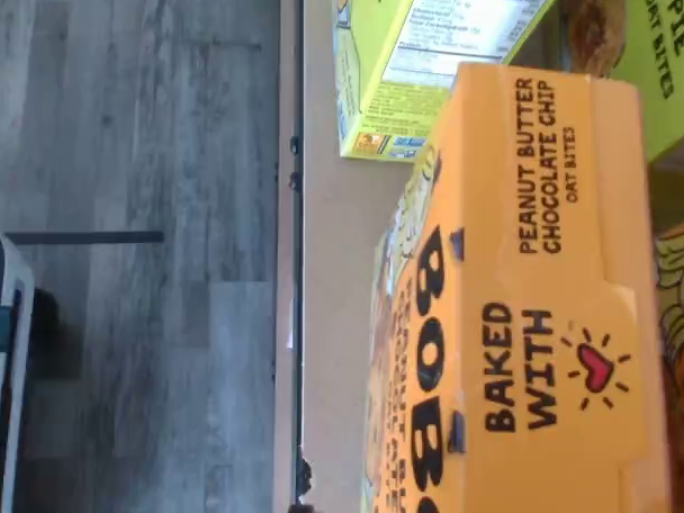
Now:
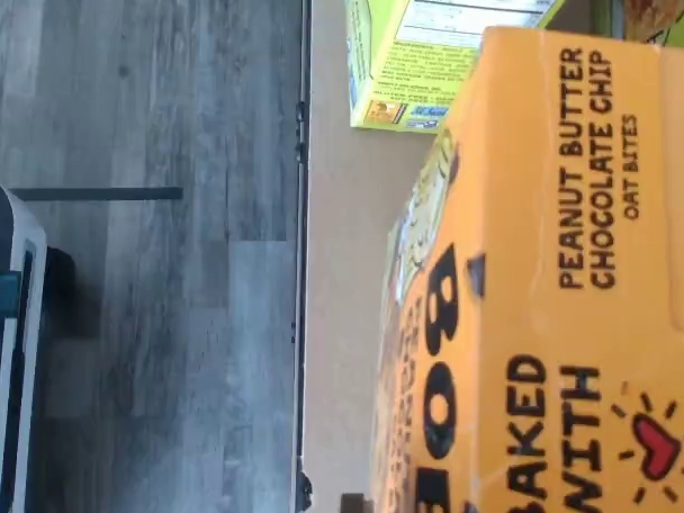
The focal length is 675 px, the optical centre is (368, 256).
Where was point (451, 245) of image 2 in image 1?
[437, 227]
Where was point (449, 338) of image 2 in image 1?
[437, 296]
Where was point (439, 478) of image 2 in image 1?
[431, 405]
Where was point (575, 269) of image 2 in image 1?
[531, 239]
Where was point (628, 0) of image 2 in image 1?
[575, 50]
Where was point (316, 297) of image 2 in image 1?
[313, 304]
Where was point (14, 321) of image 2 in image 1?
[3, 355]
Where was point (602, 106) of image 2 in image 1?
[548, 120]
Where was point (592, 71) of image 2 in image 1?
[540, 95]
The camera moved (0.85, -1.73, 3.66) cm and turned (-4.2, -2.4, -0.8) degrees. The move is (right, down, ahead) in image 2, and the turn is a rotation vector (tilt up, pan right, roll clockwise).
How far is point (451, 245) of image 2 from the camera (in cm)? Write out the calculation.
Same point in image 1: (437, 227)
Lens distortion: small
With the camera's turn undone = (437, 227) rotated by (4.2, 2.4, 0.8) degrees = (467, 178)
Disparity in y = 178 - 245 = -67 px
Pixels from centre = 178 - 256 = -78 px
Depth = (focal length · move down - pixels from centre · move ahead) / disparity = (675 · (-1.73) - (-78) · 3.66) / (-67) = (-1167.75 - (-285.48)) / (-67) = -882.27 / (-67) = 13.2 cm
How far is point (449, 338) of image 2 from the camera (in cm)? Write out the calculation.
Same point in image 1: (437, 296)
Lens distortion: small
With the camera's turn undone = (437, 296) rotated by (4.2, 2.4, 0.8) degrees = (465, 248)
Disparity in y = 248 - 338 = -90 px
Pixels from centre = 248 - 256 = -8 px
Depth = (focal length · move down - pixels from centre · move ahead) / disparity = (675 · (-1.73) - (-8) · 3.66) / (-90) = (-1167.75 - (-29.28)) / (-90) = -1138.47 / (-90) = 12.6 cm
